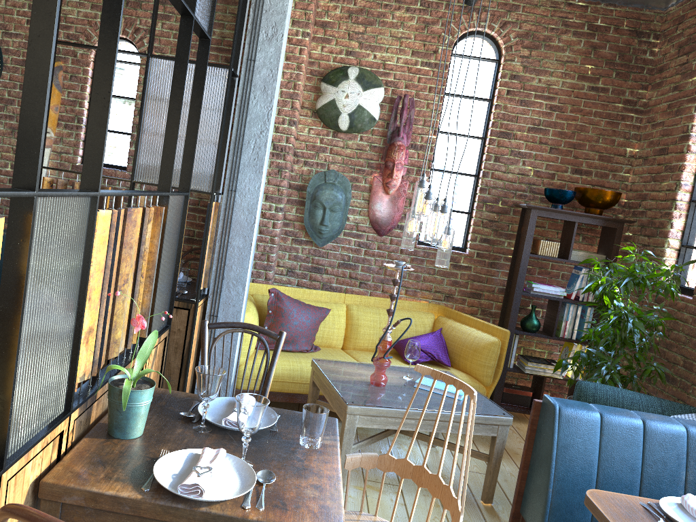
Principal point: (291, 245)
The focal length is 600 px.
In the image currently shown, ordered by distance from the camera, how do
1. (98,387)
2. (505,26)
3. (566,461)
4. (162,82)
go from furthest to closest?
1. (505,26)
2. (162,82)
3. (566,461)
4. (98,387)

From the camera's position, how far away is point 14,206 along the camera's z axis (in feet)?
4.00

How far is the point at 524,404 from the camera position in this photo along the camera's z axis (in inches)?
185

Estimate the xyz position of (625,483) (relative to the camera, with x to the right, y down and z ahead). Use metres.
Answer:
(1.31, 0.93, 2.34)

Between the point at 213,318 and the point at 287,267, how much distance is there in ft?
5.12

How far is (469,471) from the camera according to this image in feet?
11.9

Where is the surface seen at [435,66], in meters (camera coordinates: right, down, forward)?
(1.14, -1.43, 4.77)

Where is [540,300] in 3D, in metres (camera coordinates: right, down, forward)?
(2.04, 0.44, 4.89)

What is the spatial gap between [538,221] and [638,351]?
1.35 meters

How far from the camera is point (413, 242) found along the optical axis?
3.48 m

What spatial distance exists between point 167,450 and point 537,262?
3963mm

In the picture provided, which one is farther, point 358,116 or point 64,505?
point 358,116

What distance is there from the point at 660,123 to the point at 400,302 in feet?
7.65

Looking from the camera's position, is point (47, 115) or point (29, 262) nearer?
point (29, 262)

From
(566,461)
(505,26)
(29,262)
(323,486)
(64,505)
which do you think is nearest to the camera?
(29,262)

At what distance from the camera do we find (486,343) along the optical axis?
4.25 metres

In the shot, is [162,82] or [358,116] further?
[358,116]

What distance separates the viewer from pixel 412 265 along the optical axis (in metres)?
4.92

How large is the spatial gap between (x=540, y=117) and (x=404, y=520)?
131 inches

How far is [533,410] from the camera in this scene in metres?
2.54

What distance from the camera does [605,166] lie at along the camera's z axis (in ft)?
15.7

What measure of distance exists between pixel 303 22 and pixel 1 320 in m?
3.74

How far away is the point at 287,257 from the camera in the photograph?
4976 mm
